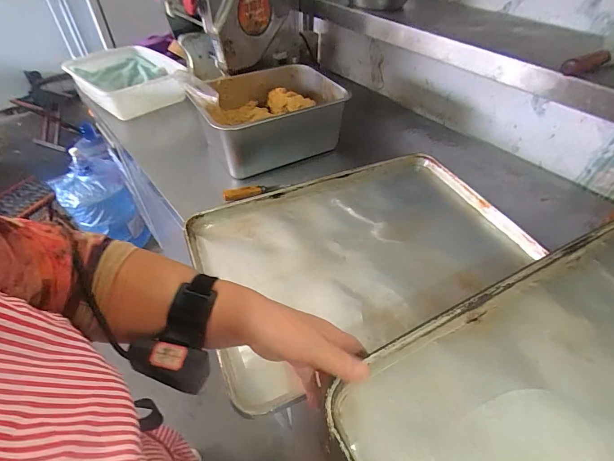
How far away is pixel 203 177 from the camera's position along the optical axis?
40.44 inches

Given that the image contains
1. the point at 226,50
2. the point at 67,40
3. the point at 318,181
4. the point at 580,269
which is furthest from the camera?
the point at 67,40

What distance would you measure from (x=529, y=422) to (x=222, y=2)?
2.784 ft

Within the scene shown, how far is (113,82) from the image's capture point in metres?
1.092

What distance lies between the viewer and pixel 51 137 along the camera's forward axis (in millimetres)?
2310

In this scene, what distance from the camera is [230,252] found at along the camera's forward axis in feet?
2.111

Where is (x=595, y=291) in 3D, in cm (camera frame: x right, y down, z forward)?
(35.9, 7.6, 41.5)

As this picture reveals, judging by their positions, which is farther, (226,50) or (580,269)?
(226,50)

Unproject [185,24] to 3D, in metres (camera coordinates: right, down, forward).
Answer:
(-0.348, -0.592, 0.955)

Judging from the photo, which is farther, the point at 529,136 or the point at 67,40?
the point at 67,40

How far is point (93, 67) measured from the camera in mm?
1112

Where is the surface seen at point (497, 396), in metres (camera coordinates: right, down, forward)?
(0.183, 0.159, 0.319)

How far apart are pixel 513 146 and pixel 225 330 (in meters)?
0.950

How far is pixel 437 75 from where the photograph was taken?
0.956 m

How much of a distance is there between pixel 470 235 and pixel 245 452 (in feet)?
3.244

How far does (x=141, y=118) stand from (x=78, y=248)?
0.786 m

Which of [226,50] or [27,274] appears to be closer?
[27,274]

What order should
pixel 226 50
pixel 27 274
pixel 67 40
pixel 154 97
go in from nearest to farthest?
pixel 27 274, pixel 226 50, pixel 154 97, pixel 67 40

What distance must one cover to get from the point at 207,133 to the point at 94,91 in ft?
1.222

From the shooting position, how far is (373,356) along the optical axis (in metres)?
0.313

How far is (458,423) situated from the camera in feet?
0.989

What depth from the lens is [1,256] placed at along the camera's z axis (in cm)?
22.9

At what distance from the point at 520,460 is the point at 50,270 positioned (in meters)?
0.423
